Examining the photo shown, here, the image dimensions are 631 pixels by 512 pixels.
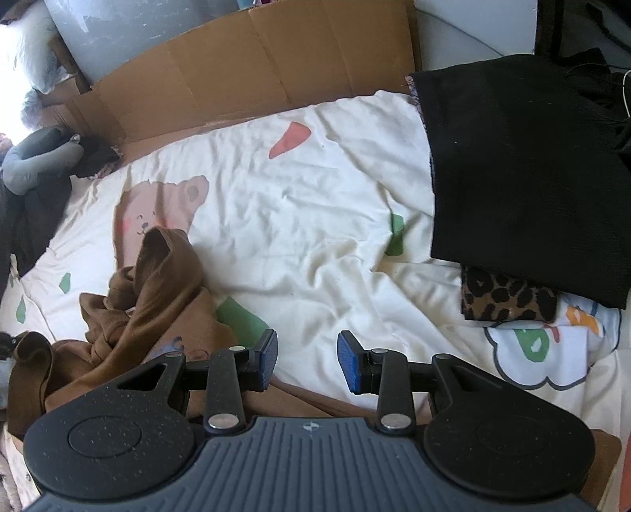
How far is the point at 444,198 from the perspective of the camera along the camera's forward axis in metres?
0.22

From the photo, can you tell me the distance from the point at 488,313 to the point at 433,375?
0.16m

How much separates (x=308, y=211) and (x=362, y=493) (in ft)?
1.01

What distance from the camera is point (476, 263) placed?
22.4cm

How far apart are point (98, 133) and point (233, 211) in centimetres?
66.6

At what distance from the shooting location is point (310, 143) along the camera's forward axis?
1.280 ft

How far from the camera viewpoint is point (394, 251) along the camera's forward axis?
0.894 feet

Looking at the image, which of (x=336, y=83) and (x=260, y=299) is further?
(x=336, y=83)

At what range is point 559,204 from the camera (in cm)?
18.6

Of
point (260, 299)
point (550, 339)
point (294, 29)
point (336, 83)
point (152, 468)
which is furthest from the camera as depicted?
point (336, 83)

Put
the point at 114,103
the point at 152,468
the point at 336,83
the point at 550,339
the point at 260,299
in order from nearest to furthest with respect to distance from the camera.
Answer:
the point at 152,468
the point at 550,339
the point at 260,299
the point at 336,83
the point at 114,103

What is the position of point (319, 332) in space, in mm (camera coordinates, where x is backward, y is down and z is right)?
(-254, 57, 2)

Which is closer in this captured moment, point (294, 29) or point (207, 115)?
point (294, 29)

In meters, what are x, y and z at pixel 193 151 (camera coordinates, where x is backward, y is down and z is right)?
(-0.466, -0.207, -0.220)

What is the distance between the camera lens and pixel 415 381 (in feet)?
0.28

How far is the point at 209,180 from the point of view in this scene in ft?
1.33

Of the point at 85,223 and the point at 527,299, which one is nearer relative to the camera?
the point at 527,299

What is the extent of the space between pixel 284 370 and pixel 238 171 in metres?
0.29

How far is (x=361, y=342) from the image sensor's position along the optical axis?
0.24 metres

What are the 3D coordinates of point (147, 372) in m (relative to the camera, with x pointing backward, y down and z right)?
(-0.075, 0.032, -0.052)

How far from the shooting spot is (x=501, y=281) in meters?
0.22

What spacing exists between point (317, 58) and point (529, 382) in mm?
506

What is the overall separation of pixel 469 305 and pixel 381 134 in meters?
0.26
